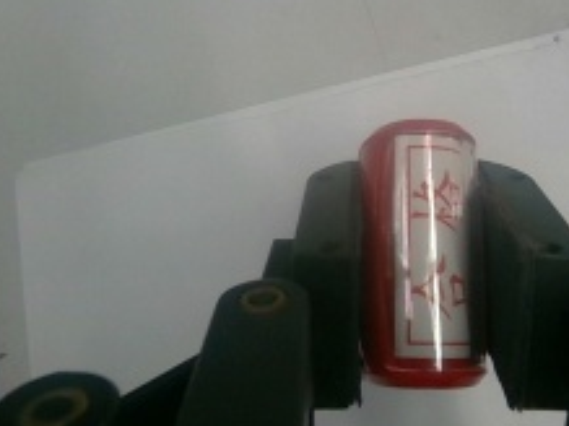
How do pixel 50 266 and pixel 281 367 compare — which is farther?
pixel 50 266

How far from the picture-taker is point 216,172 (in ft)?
0.467

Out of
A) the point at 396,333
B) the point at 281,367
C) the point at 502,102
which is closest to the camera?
the point at 281,367

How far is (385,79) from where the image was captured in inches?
5.61

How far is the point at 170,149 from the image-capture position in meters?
0.145

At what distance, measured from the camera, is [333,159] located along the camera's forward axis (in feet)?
0.459

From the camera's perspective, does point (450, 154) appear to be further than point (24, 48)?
No

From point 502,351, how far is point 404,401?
5.3cm

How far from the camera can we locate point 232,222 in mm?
139

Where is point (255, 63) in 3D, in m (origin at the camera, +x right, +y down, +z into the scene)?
(-0.007, -0.039, 0.149)

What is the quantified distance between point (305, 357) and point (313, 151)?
0.277ft

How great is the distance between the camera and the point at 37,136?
0.151 meters

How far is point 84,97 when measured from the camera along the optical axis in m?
0.152

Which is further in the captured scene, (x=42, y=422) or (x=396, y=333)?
(x=396, y=333)

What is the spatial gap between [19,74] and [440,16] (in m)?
0.111

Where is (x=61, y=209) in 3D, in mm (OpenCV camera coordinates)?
(-53, -1, 145)

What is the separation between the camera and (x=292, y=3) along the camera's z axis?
0.496 feet

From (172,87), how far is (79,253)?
47 mm

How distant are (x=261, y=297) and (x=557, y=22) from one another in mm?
120

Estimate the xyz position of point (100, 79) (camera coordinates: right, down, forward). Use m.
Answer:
(-0.047, -0.035, 0.152)

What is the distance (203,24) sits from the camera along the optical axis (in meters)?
0.152

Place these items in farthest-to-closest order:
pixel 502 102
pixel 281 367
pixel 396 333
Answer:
1. pixel 502 102
2. pixel 396 333
3. pixel 281 367

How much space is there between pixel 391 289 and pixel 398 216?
0.038 feet
